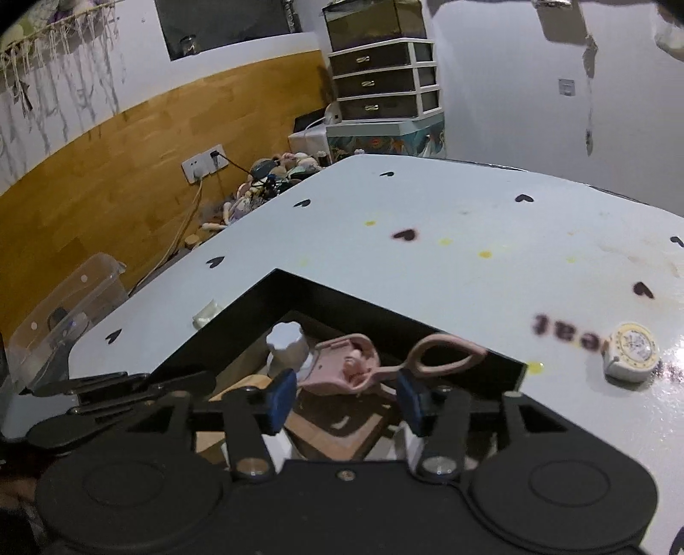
Operator: Quick one: depth of the spot at pixel column 437, row 237? Report lengths in centimetres. No need to be exact. Digits only.
Robot: 35
Operator: Quick one: depth of the brown flat block @ column 342, row 427? Report lengths in centimetres. No need to be exact. Digits only.
Robot: 19
Operator: Quick one: depth of the spot at pixel column 496, row 71? Report lengths in centimetres. No need to be exact. Digits only.
Robot: 77
Operator: Quick one: depth of the spot at pixel column 205, row 159? Report lengths in centimetres. No need to be exact. Digits only.
Robot: 95
Operator: Quick one: depth of the spot at pixel column 410, row 134? Report lengths in centimetres. No need to be exact. Digits only.
Robot: 90
Operator: Quick one: depth of the spot at pixel column 579, row 408? Report lengths in centimetres. No need to be exact. Digits only.
Robot: 17
